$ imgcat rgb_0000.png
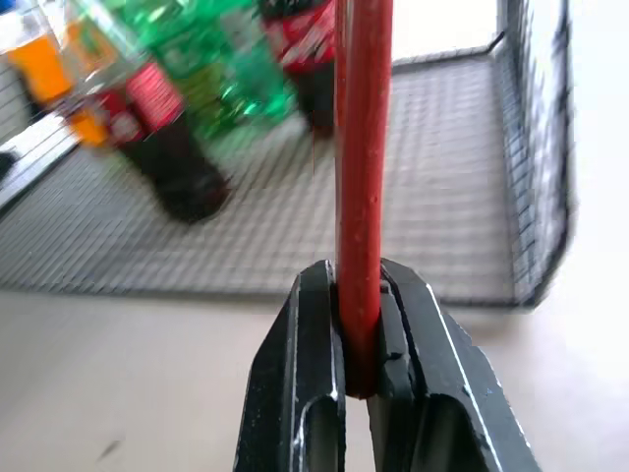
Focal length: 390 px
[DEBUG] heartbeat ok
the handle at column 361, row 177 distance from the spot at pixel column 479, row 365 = 36 millimetres
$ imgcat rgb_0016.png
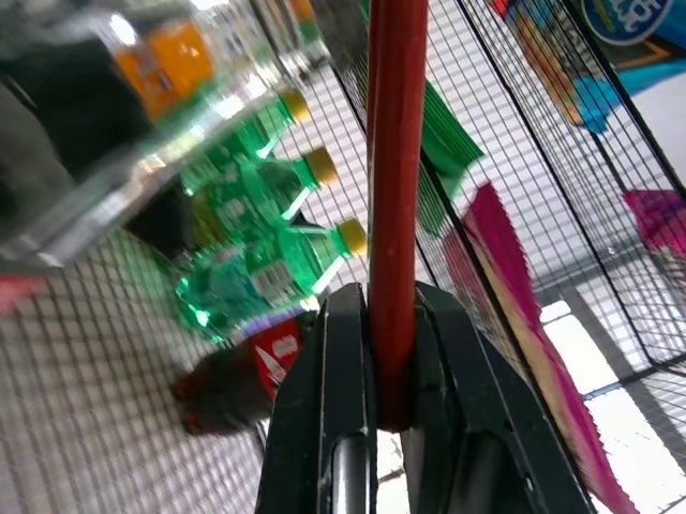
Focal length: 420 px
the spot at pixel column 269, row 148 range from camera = 372 millimetres
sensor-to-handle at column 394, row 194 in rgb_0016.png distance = 68 millimetres
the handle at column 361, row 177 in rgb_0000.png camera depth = 62 millimetres
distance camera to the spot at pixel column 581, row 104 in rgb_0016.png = 323 millimetres
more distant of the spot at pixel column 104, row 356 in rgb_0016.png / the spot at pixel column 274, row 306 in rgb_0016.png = The spot at pixel column 274, row 306 in rgb_0016.png
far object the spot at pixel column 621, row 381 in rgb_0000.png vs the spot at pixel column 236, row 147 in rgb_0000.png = The spot at pixel column 236, row 147 in rgb_0000.png
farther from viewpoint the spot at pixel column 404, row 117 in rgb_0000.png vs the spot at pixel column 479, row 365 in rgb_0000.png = The spot at pixel column 404, row 117 in rgb_0000.png
